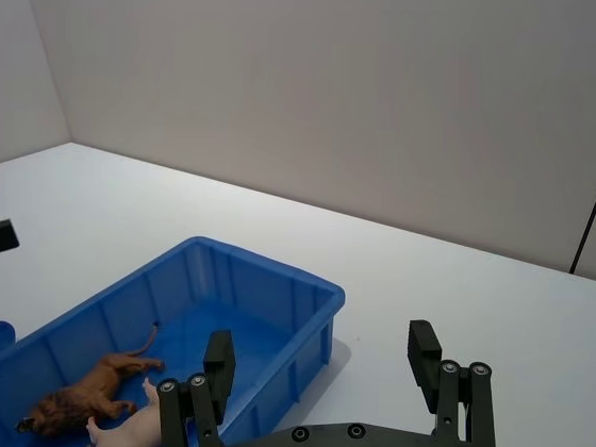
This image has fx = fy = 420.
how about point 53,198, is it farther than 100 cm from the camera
Nope

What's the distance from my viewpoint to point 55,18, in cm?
78.6 cm

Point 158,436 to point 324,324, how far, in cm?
14.1 cm

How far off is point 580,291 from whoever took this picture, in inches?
17.4 in

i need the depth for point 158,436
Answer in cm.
28.8 cm

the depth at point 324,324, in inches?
12.7 in

